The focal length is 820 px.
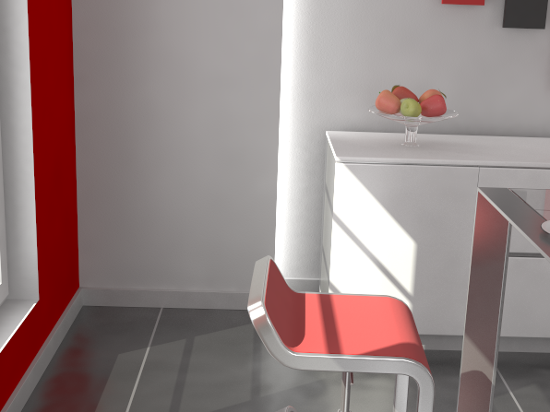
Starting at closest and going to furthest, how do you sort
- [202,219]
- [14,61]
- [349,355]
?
[349,355] → [14,61] → [202,219]

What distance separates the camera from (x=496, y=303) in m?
2.47

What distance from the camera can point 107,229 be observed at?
13.0 ft

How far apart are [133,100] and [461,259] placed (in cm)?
165

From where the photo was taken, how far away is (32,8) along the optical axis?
3070 millimetres

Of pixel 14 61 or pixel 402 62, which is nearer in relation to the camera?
pixel 14 61

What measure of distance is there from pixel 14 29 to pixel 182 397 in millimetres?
1529

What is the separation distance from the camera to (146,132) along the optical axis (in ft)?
12.5

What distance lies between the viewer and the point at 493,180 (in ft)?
11.2

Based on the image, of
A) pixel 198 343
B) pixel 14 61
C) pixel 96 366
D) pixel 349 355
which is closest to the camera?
pixel 349 355

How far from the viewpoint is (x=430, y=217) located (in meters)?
3.45

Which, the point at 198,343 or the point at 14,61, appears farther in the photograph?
the point at 198,343

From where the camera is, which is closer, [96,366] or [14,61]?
[14,61]

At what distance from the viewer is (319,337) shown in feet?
6.48

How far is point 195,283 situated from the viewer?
13.2 feet

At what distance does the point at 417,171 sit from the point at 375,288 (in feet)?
1.77

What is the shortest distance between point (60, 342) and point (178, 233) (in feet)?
2.46

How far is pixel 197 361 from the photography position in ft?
11.4

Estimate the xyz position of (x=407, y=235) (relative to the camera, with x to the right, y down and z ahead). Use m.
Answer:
(0.56, 0.12, 3.47)

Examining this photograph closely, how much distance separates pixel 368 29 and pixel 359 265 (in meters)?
1.18

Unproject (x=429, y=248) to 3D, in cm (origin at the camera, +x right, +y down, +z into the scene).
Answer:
(66, 18, 349)

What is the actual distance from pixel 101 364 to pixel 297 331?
5.44 ft

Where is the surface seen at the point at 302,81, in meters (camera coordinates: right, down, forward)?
(0.13, -0.61, 3.97)
